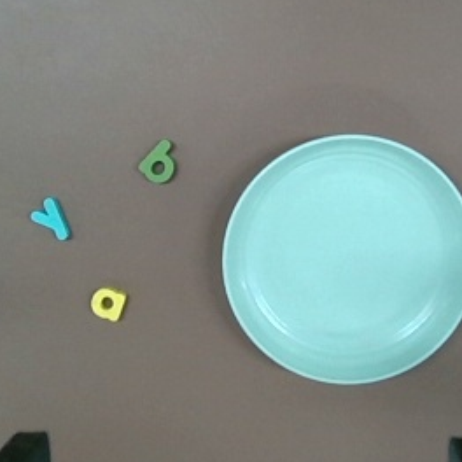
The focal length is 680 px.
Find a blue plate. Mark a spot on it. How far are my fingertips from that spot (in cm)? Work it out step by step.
Where the fingertips would meet: pixel (255, 452), depth ≈ 16.4 cm
Blue plate: pixel (352, 242), depth ≈ 54.6 cm
Forward = object depth - fingertip depth = 54.6 - 16.4 = 38.2 cm
Right of the fingertips ≈ 5.3 cm
Down from the fingertips ≈ -3.0 cm
Distance = sqrt(forward^2 + right^2 + down^2) = sqrt(38.2^2 + 5.3^2 + (-3.0)^2) = 38.7 cm
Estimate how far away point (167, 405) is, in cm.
57.1
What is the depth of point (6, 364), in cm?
56.4
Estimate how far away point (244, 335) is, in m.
0.562
